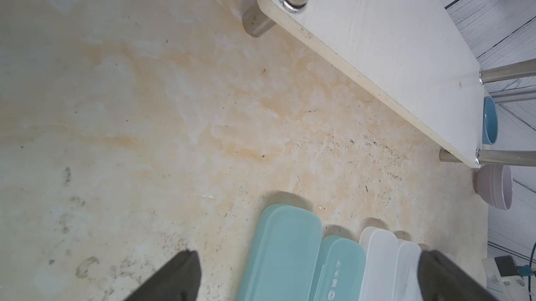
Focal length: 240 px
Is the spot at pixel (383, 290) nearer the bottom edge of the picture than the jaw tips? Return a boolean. True.
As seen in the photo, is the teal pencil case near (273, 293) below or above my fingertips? Below.
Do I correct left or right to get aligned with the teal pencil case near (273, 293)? Left.
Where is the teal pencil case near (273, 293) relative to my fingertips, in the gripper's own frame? Left by 1.0 inches, then down by 5.4 inches, then forward by 2.6 inches.
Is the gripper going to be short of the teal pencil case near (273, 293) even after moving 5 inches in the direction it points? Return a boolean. False
